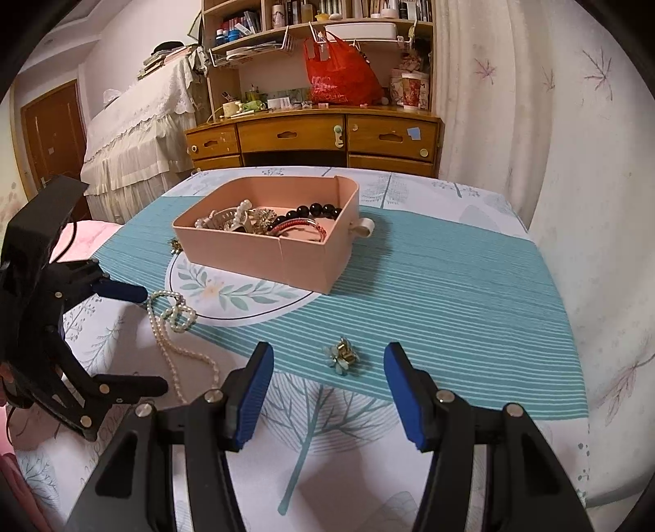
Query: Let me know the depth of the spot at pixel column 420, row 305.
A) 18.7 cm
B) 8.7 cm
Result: A)
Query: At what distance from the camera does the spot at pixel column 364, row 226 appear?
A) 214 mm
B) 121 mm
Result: A)
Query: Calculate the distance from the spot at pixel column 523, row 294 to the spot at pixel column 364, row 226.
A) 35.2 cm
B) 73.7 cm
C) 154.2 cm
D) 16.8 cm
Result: D)
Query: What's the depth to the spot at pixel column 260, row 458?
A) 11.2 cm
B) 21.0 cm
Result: A)
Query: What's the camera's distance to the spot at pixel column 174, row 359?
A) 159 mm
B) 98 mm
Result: A)
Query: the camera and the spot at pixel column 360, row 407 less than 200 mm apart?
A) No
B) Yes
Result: B)
